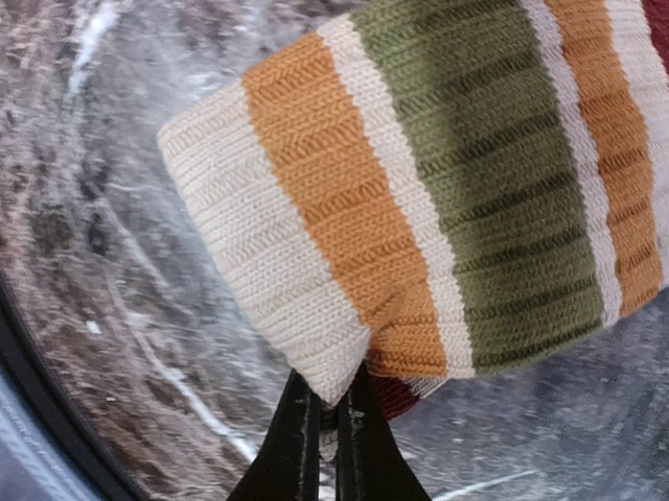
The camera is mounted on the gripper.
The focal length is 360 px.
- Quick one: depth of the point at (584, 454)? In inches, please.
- 3.9 in
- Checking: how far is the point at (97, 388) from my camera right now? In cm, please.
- 11.3 cm
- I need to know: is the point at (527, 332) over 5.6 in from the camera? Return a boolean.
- false
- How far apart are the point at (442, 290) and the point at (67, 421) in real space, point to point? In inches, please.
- 6.8 in
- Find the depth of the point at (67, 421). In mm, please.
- 128 mm
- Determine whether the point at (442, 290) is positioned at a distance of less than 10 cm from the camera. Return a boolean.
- true
